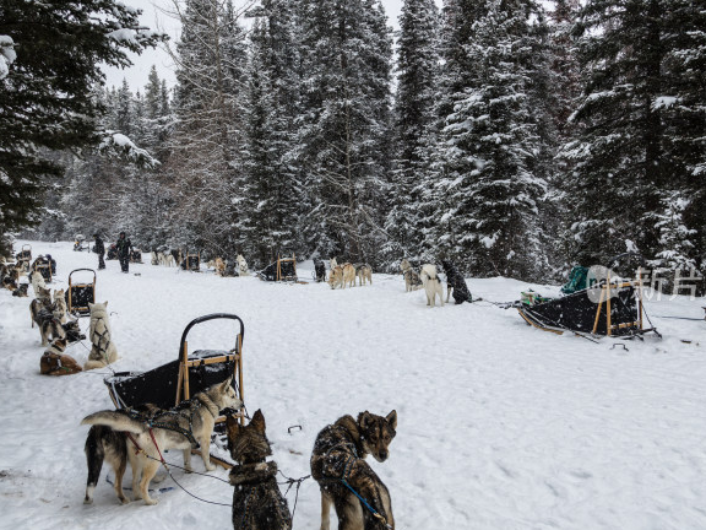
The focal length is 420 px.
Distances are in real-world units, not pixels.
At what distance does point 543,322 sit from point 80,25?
9186 millimetres

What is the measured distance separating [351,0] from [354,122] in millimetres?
5573

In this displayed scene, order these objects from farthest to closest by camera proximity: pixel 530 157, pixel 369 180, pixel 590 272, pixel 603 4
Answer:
pixel 369 180 > pixel 530 157 > pixel 603 4 > pixel 590 272

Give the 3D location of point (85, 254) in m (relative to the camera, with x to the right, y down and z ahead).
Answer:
(-21.87, -0.78, 35.26)

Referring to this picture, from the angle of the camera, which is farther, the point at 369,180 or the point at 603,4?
the point at 369,180

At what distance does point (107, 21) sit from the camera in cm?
591

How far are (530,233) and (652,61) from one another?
6.84 meters

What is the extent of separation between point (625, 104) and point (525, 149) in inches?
129

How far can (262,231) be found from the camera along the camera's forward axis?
23419mm

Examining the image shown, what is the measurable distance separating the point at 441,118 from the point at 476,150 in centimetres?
579

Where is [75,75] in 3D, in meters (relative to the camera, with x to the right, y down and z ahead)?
(-4.06, -2.77, 6.45)

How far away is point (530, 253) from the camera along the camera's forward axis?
19282 millimetres

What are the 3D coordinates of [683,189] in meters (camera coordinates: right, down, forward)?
(10.07, -2.28, 12.50)

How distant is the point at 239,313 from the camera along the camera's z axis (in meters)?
12.4

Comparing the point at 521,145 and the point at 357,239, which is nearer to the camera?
the point at 521,145

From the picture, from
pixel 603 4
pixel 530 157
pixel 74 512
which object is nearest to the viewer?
pixel 74 512

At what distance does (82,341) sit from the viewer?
899 cm

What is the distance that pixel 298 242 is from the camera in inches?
1032

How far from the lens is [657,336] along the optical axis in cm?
752

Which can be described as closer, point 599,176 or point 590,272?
point 590,272

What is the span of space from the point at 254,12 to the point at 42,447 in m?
26.0

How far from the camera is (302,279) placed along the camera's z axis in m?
21.5

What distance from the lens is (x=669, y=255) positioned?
38.5 feet
